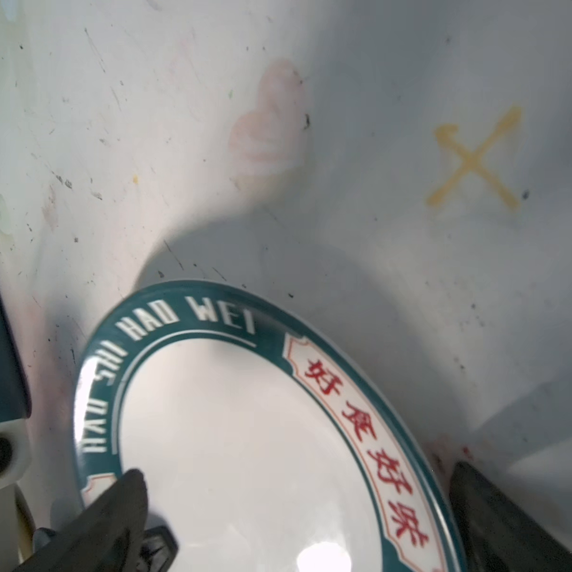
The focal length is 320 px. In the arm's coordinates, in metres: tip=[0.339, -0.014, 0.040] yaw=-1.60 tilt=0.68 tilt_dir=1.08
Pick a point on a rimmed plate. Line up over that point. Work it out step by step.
Rimmed plate: pixel (276, 455)
Going straight down, the gripper lands at: (327, 442)
Offset right in the picture ~ -0.023 m
Offset up in the picture ~ -0.015 m
Picture right, in the arm's axes = (cos(yaw), sin(yaw)) = (cos(-1.60), sin(-1.60)) = (-0.029, -1.000)
Picture up, in the arm's axes = (-sin(yaw), cos(yaw)) = (1.000, -0.029)
Move = offset right * picture right + offset up * picture up = -0.023 * (-0.029, -1.000) + (-0.015) * (1.000, -0.029) = (-0.014, 0.023) m
Target = tip + move = (0.339, -0.014) + (-0.014, 0.023) = (0.325, 0.009) m
Length of the move = sqrt((-0.014)**2 + 0.023**2) = 0.027 m
Lined up to begin with (within 0.02 m)? 0.027 >= 0.02, so no
